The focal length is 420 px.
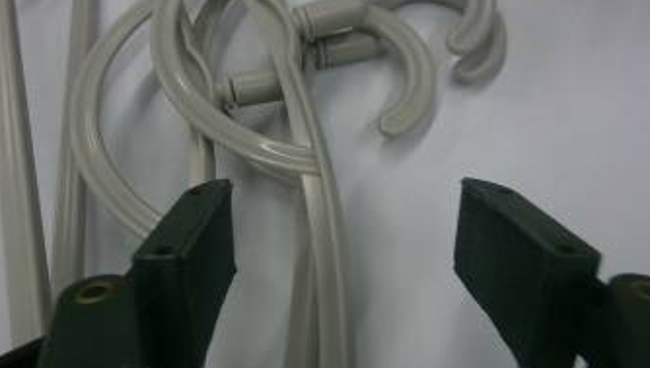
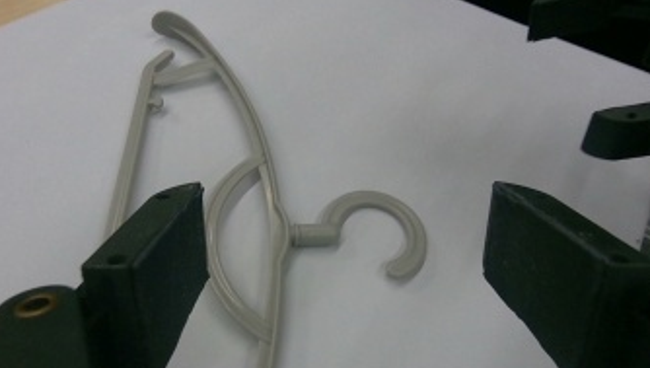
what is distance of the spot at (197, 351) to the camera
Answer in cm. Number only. 20.8
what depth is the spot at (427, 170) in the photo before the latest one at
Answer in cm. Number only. 16.2
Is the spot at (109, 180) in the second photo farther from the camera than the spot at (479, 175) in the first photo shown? Yes
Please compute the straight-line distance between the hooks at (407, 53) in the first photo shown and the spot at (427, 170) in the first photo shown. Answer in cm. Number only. 5.1
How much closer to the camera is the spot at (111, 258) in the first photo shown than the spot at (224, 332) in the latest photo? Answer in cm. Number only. 6.5
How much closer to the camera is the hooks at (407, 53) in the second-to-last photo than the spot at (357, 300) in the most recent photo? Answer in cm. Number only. 6.1
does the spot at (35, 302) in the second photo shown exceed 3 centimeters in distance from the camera Yes
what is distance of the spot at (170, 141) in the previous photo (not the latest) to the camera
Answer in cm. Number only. 17.1
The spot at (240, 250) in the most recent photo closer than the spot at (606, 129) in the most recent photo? No
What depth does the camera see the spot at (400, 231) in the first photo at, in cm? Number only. 15.2
